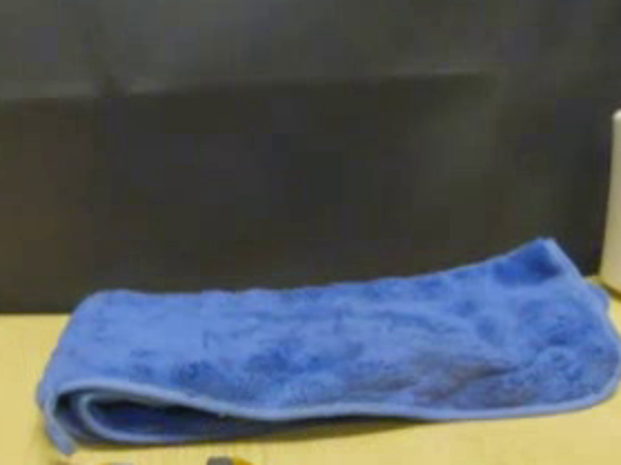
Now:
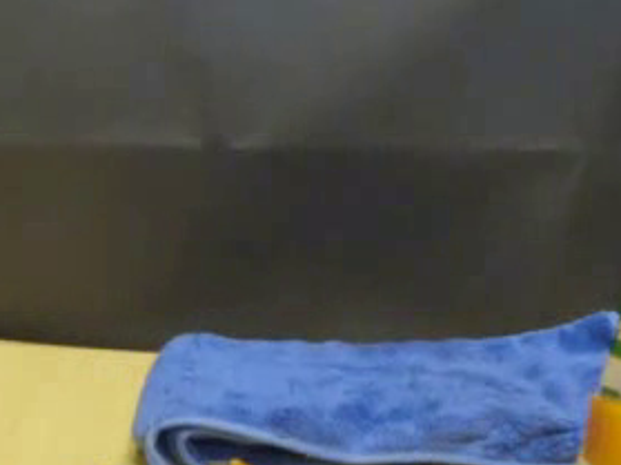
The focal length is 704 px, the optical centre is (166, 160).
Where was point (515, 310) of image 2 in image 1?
[446, 243]
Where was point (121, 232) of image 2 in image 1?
[25, 193]
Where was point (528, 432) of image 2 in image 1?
[463, 375]
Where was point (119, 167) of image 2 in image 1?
[15, 126]
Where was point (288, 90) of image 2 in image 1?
[182, 32]
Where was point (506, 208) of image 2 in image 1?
[426, 139]
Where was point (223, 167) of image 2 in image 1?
[122, 117]
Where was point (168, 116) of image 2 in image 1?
[60, 69]
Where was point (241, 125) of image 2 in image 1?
[136, 72]
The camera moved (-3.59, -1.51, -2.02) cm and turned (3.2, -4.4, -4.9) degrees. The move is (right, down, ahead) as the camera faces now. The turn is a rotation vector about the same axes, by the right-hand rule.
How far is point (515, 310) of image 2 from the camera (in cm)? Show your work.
Match in image 1: (446, 243)
Lens distortion: too large to triangulate
Depth by eye ≈ 55.3 cm
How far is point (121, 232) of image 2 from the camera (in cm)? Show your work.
Match in image 1: (25, 193)
Lens distortion: too large to triangulate
Depth by eye ≈ 57.1 cm
